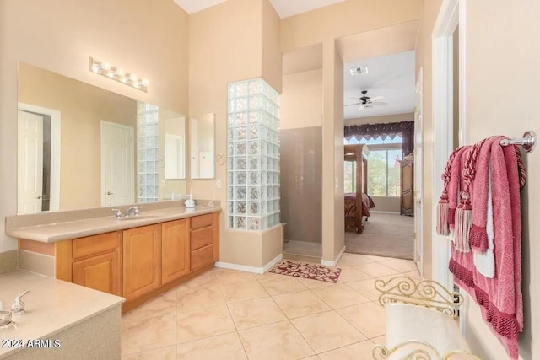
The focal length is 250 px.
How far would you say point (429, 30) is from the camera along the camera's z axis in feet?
7.75

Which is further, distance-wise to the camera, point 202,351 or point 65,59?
point 65,59

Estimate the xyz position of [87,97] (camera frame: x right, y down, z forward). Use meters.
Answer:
(-1.72, -0.78, 2.31)

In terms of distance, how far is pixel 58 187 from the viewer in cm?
208

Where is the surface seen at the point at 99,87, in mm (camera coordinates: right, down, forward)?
(-1682, -918, 2426)

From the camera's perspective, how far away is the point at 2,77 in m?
1.77

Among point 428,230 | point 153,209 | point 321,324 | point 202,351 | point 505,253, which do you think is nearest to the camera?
point 505,253

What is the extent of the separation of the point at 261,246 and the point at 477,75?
2601 millimetres

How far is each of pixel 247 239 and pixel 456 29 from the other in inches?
119

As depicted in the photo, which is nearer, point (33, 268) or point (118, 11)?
point (33, 268)

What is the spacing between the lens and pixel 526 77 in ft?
2.52

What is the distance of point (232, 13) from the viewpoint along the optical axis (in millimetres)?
3289

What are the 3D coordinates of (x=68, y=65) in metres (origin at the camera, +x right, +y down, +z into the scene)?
(-1.78, -1.01, 2.16)

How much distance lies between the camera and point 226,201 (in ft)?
10.9

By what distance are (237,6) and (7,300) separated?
3.68 metres

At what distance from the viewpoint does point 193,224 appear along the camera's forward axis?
9.56ft

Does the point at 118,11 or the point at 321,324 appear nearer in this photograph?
the point at 321,324

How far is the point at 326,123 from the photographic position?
338cm

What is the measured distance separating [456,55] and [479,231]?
2.18 meters

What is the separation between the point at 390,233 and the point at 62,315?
5597 mm

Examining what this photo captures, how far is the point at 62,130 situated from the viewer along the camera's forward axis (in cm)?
210

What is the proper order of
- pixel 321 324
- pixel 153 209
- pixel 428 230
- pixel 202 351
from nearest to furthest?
pixel 202 351 < pixel 321 324 < pixel 428 230 < pixel 153 209

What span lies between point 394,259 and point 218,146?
3.09 meters
